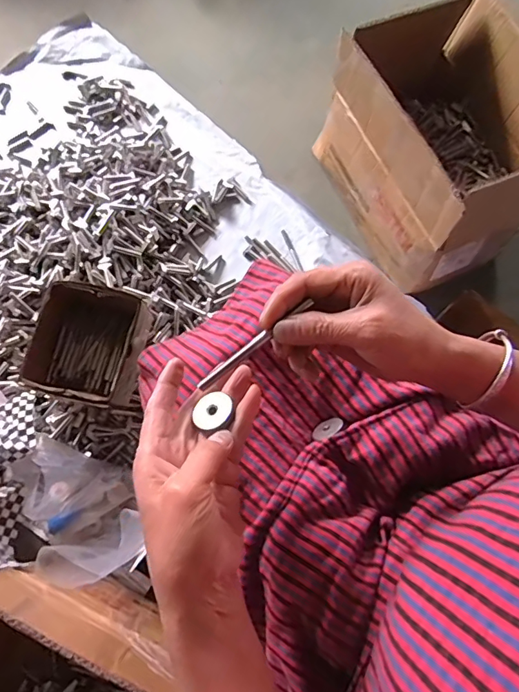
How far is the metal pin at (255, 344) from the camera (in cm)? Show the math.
Opposite edges: (197, 389), (312, 300)
True span ≈ 9.4 cm
Span in the image = √((312 − 197)² + (389 − 300)²) = 145 px
Focal length ≈ 470 px
Distance from the camera = focal length × true span ÷ span in the image = 470 × 9.4 ÷ 145 = 30.5 cm
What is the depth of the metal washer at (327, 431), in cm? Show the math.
Opposite edges: (311, 437), (343, 421)
True span ≈ 3.3 cm
Span in the image = √((343 − 311)² + (437 − 421)²) = 36 px
Distance from the camera = focal length × true span ÷ span in the image = 470 × 3.3 ÷ 36 = 43.1 cm
